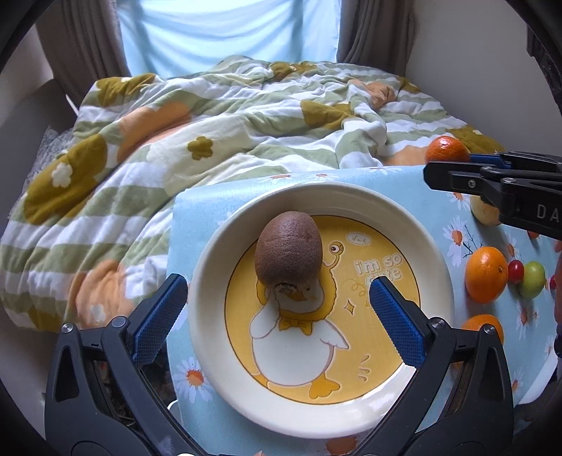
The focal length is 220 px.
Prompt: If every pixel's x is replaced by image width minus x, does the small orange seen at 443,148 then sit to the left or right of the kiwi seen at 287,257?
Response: left

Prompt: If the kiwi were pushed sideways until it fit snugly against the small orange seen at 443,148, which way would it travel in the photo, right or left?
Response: right

